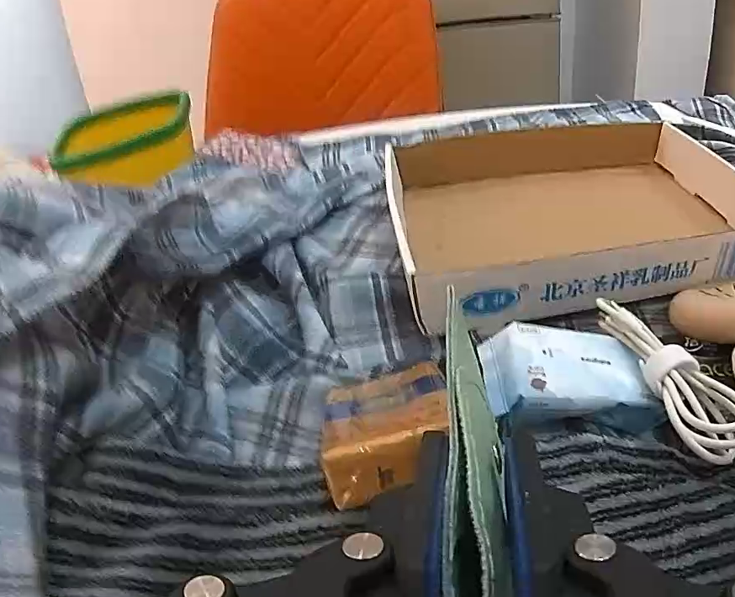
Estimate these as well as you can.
[request] Can you tell how far the point at [541, 307] is from the camera?
[reply] about 26.0 centimetres
[request] Would you say the point at [228, 140] or the point at [134, 332] is farther from the camera?
[reply] the point at [228, 140]
[request] how far between the point at [228, 140] and the point at [541, 307]
[reply] about 35.3 centimetres
[request] What's the depth of the point at [247, 303] in this frame?
[reply] about 31.2 centimetres
[request] Looking at this photo, what's the depth of the point at [53, 164]?
[reply] about 39.5 centimetres
[request] Is the separation between the point at [404, 167] and the camera under 62 centimetres? (Y/N)
[reply] Y
[request] Compute the depth of the point at [217, 579] in camera coordinates.
[reply] about 7.0 centimetres
